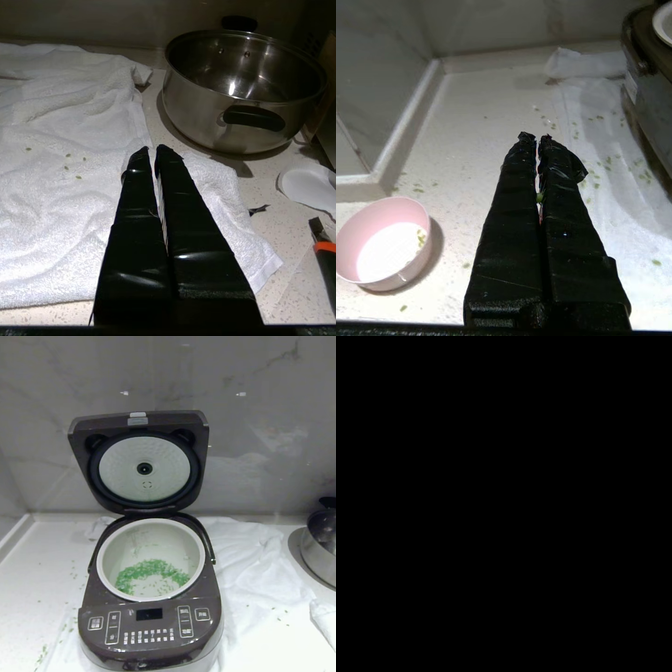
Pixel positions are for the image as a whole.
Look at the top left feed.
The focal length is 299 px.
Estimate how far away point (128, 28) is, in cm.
66.4
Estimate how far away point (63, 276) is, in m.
0.317
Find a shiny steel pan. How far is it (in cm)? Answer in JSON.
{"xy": [243, 88], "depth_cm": 57.6}
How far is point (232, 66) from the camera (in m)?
0.584
